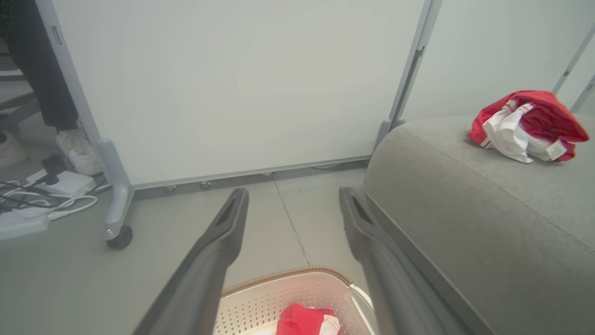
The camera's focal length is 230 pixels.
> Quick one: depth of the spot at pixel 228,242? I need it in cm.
7.7 centimetres
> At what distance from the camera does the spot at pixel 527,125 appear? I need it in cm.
41.0 centimetres
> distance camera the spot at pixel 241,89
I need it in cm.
63.4 centimetres
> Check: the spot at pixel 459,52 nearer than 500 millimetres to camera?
no
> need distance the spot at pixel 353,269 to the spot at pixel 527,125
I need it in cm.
48.4 centimetres
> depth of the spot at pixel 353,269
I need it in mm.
587 millimetres
